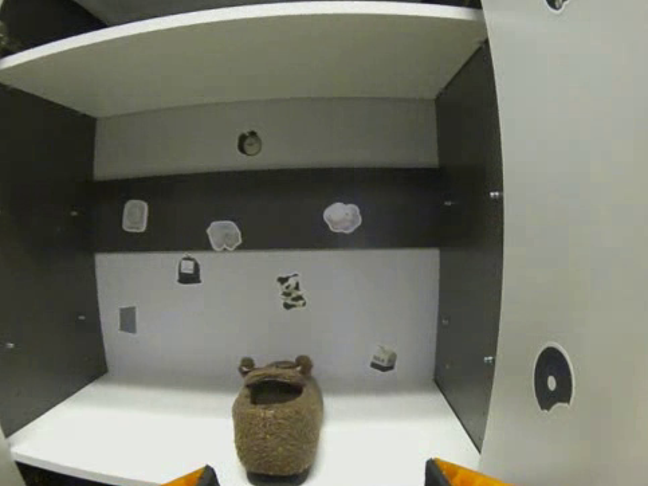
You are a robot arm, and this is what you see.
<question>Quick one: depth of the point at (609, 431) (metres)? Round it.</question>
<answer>0.15 m</answer>
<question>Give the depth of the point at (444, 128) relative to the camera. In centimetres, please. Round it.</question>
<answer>56 cm</answer>
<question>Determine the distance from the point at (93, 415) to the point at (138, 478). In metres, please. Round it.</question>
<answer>0.18 m</answer>
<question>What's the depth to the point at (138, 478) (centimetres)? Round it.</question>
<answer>34 cm</answer>
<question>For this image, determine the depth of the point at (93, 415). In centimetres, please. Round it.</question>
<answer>47 cm</answer>
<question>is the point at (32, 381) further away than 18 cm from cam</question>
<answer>Yes</answer>
